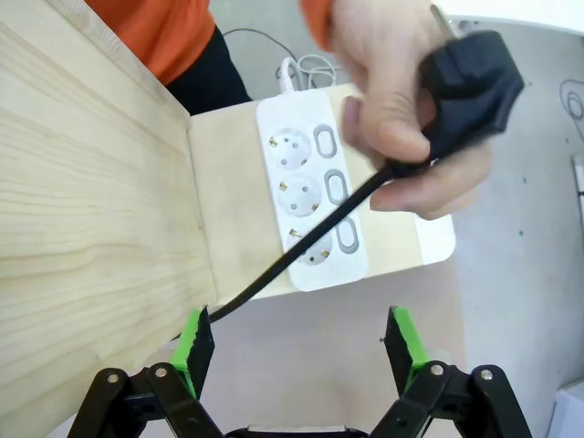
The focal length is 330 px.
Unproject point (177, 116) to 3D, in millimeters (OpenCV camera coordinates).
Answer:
(-112, -107, 297)

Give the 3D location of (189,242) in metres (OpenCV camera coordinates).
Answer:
(-0.089, 0.014, 0.276)

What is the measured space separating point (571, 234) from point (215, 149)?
5.804ft

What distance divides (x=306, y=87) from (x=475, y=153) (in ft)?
4.415

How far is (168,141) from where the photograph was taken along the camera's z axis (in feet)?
0.871

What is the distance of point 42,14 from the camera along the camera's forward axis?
96 mm

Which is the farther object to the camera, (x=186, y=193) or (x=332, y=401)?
(x=332, y=401)

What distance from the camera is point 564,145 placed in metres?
1.290

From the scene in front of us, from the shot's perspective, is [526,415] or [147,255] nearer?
[147,255]

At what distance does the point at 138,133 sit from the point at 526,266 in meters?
1.612

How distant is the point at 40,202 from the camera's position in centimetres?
10.2

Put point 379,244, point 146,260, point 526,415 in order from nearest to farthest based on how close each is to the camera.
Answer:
point 146,260
point 379,244
point 526,415

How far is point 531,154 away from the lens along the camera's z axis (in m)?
1.295

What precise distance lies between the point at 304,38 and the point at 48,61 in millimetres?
1506

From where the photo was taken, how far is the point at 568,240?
49.49 inches

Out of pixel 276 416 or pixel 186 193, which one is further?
pixel 276 416

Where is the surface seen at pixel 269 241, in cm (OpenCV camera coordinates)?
(-2.2, 1.5, 32.1)

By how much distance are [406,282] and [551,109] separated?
1.712 meters

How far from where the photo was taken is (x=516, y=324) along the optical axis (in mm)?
1242

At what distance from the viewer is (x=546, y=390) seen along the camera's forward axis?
1.207 m

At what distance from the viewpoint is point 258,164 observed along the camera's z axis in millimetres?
327

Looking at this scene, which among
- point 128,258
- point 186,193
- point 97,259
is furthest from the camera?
point 186,193

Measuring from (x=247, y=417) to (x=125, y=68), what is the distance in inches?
15.46
